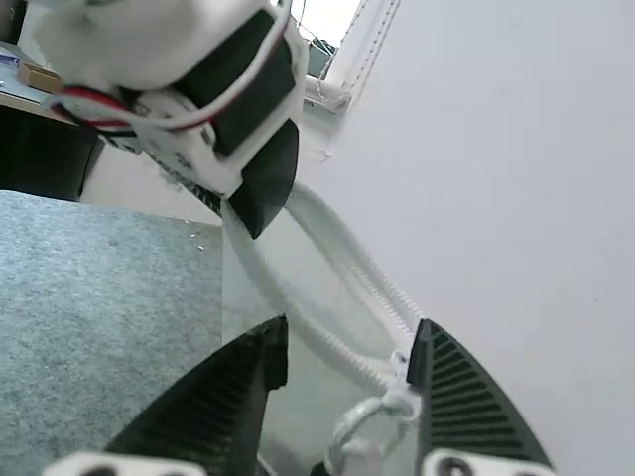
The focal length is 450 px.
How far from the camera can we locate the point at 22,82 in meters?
1.17

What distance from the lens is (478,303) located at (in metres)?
0.45

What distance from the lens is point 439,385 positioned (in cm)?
9.6

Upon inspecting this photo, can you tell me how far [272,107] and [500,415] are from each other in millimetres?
92

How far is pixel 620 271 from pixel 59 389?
43.5 cm

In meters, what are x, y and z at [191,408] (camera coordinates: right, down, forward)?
(-0.026, 0.033, 0.088)

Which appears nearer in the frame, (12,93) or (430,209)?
(430,209)

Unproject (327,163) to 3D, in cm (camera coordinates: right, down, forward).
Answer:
(0.1, -10.4, 61.3)

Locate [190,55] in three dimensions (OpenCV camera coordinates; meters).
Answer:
(-0.030, -0.041, 0.100)

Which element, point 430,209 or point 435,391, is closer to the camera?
point 435,391

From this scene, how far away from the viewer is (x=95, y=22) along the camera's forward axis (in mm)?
99

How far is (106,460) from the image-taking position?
0.231 ft

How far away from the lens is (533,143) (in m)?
0.45

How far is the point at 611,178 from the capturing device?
0.40 meters

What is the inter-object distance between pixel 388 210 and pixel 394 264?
66 millimetres

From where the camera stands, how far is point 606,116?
408mm

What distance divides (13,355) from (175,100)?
270 millimetres

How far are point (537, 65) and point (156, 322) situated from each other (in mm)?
441

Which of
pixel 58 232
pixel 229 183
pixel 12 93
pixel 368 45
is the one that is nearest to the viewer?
pixel 229 183

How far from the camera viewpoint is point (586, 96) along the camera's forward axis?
42.1 cm

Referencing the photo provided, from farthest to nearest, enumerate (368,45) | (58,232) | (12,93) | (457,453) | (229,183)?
(12,93) → (368,45) → (58,232) → (229,183) → (457,453)

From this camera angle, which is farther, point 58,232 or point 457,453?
point 58,232

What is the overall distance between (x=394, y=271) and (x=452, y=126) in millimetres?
176
